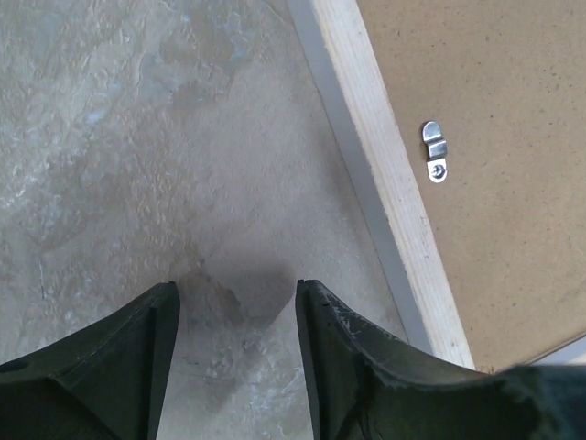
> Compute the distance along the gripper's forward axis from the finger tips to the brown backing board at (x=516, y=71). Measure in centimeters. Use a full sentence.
Ignoring sideways offset, the brown backing board at (x=516, y=71) is ahead of the fingertips along the approach axis by 6.4 cm.
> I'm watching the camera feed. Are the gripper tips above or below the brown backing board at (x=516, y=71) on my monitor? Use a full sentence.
The gripper tips appear below the brown backing board at (x=516, y=71) in the image.
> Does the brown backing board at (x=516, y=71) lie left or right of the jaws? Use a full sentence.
From the hand's current position, the brown backing board at (x=516, y=71) is to the right.
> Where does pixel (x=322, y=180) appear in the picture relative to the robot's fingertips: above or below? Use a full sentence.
Pixel (x=322, y=180) appears above the robot's fingertips in the picture.
